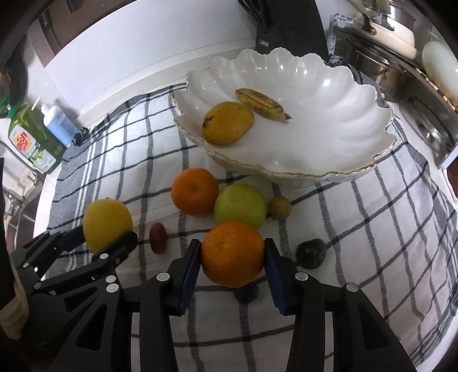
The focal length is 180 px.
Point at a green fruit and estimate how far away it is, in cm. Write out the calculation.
Position in the image: (240, 202)
Edge pixels: (216, 201), (266, 208)
Apparent span = √((266 - 216)² + (208 - 201)²) = 50 px
Actual span ≈ 4.4 cm
Depth = focal length × actual span / apparent span = 180 × 4.4 / 50 = 15.8 cm
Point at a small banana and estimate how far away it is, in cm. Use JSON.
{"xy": [263, 105], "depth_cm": 20.7}
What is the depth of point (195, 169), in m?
0.171
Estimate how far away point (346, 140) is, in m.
0.192
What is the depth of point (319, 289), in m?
0.061
